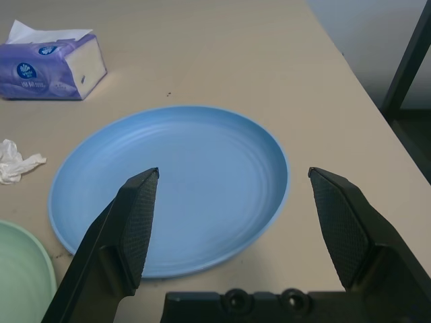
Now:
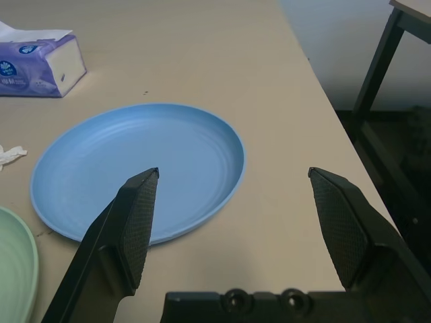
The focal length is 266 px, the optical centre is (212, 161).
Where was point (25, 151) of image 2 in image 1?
[44, 159]
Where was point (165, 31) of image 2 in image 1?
[186, 29]
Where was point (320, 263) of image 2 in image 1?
hidden
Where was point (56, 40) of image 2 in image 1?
[76, 39]
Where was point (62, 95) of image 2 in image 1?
[82, 98]
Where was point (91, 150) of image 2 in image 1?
[114, 158]
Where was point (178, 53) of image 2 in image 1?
[202, 51]
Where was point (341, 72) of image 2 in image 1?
[369, 68]
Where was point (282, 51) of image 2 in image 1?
[313, 47]
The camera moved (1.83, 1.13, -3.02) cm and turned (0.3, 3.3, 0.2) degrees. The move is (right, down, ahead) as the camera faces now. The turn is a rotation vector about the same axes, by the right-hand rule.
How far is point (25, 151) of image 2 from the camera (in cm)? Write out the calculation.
Same point in image 1: (44, 159)
Lens distortion: small
With the camera's turn undone = (44, 159) rotated by (-0.3, -3.3, -0.2) degrees = (22, 161)
Parallax in y = 161 - 151 = 10 px
Pixels from centre = 161 - 161 = 0 px
Depth = (focal length * move down - pixels from centre * move ahead) / parallax = (266 * 1.13 - 0 * (-3.02)) / 10 = (300.58 - 0) / 10 = 300.58 / 10 = 30.1 cm
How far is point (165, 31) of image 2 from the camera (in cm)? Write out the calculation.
Same point in image 1: (186, 29)
Lens distortion: small
With the camera's turn undone = (186, 29) rotated by (-0.3, -3.3, -0.2) degrees = (170, 30)
Parallax in x = 170 - 165 = 5 px, too small to triangulate
Depth: about 63.0 cm
